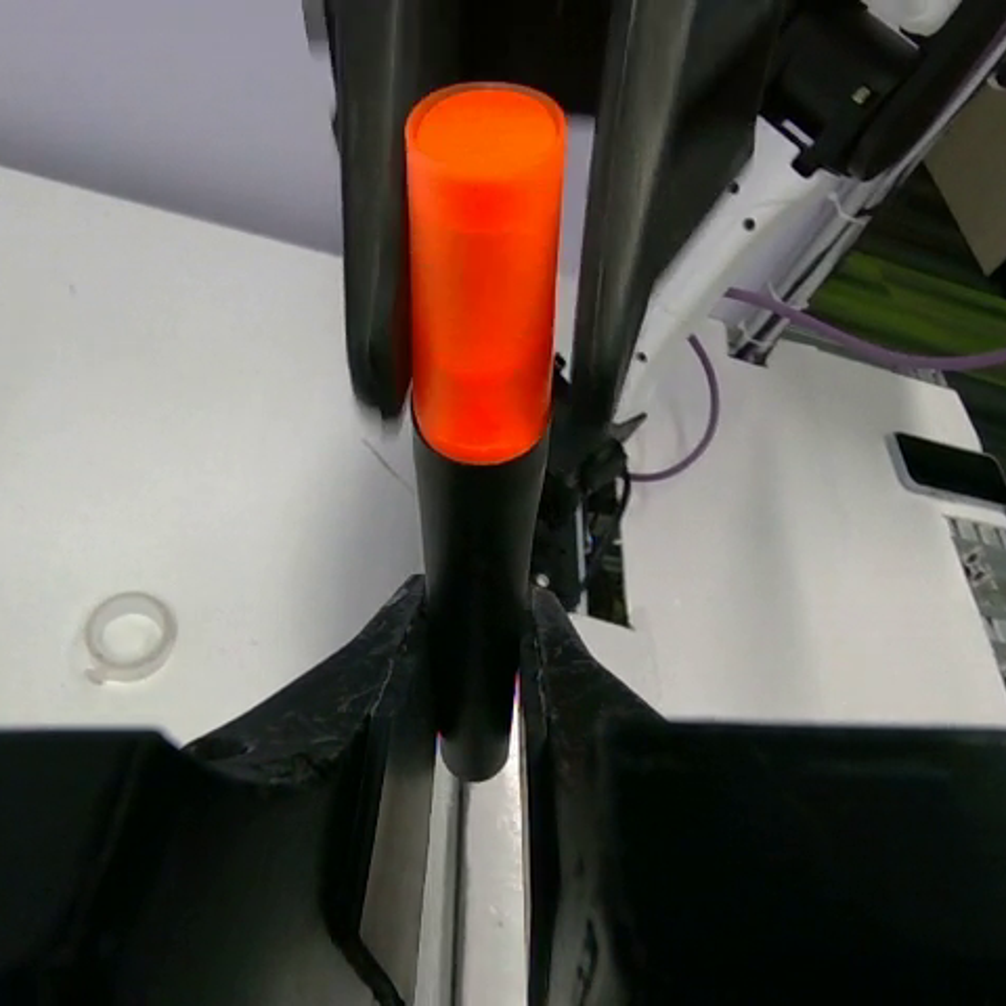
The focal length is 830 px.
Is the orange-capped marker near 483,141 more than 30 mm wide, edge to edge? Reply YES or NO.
NO
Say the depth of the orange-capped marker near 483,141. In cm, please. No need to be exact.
8 cm
